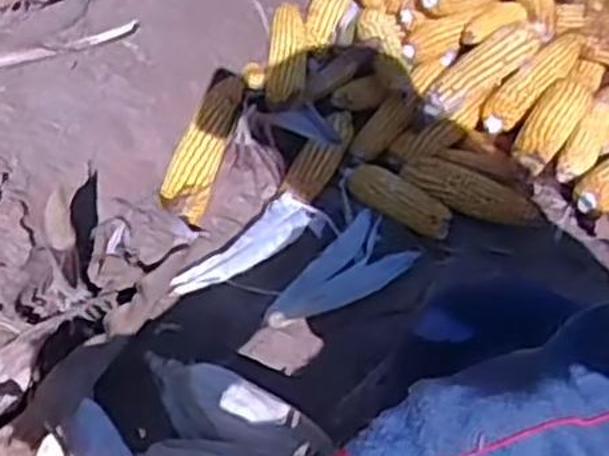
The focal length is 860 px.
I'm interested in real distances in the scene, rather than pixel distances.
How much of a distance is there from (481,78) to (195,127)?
1.264ft

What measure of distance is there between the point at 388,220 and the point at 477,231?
0.366ft

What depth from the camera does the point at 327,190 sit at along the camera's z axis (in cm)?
107.7

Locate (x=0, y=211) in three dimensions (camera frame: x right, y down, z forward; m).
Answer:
(-0.327, -0.018, 0.919)

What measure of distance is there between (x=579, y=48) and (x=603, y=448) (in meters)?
0.960

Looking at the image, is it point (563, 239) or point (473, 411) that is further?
point (563, 239)

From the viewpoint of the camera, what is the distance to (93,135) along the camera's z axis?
1021 millimetres

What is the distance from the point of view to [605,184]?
1066mm

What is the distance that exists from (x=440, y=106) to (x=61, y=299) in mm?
552

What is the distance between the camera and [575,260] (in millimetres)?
1045

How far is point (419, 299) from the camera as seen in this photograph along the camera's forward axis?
1011 millimetres

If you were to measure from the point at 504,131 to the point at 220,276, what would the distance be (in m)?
0.438

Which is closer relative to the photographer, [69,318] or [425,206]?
[69,318]

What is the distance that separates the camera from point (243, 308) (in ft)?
3.214

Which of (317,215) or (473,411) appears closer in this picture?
(473,411)

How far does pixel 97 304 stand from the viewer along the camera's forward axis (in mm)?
902

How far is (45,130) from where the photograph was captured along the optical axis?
1.001 metres

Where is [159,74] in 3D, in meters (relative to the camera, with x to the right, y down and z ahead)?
(-0.184, -0.195, 1.088)

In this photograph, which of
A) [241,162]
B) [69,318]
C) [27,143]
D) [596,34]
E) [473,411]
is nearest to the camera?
[473,411]

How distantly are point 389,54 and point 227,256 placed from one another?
37.8 cm

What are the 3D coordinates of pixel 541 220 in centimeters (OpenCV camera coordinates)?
(29.2, -0.9, 105.8)

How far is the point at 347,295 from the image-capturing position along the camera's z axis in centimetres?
100.5

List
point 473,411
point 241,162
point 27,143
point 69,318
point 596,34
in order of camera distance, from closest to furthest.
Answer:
point 473,411 < point 69,318 < point 27,143 < point 241,162 < point 596,34
